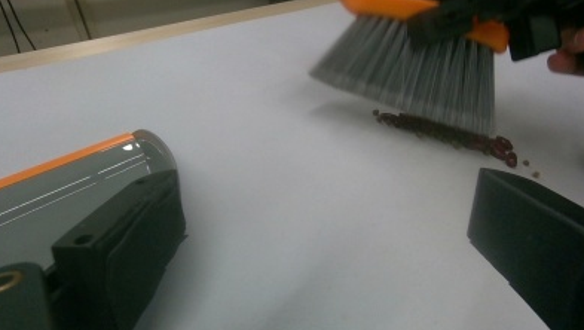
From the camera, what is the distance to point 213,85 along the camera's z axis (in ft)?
1.01

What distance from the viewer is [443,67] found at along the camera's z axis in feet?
0.75

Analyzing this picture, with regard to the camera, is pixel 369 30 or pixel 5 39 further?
pixel 5 39

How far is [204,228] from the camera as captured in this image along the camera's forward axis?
0.19 meters

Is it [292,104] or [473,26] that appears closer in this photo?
[473,26]

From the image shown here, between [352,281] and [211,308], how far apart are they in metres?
0.07

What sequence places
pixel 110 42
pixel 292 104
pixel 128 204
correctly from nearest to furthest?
1. pixel 128 204
2. pixel 292 104
3. pixel 110 42

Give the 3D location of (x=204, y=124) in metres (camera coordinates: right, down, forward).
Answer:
(-0.071, -0.033, 0.262)

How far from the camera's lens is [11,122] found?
0.822 ft

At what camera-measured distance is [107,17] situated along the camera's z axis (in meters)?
1.26

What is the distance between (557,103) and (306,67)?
25.8 centimetres

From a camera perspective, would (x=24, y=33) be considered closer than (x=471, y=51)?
No

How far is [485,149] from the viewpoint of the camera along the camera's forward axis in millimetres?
256

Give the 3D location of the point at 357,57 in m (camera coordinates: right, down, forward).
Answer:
(0.050, -0.082, 0.244)

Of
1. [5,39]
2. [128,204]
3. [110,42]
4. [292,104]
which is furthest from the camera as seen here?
[5,39]

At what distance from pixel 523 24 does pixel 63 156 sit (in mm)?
316

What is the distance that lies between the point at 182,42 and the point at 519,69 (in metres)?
0.40

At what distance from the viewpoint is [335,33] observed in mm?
434

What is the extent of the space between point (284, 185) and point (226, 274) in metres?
0.07

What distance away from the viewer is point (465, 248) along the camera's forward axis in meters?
0.18

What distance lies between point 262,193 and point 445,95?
0.15 meters

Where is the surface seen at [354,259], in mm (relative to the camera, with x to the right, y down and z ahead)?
(34, 52, 177)

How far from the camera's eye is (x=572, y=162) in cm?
25.1
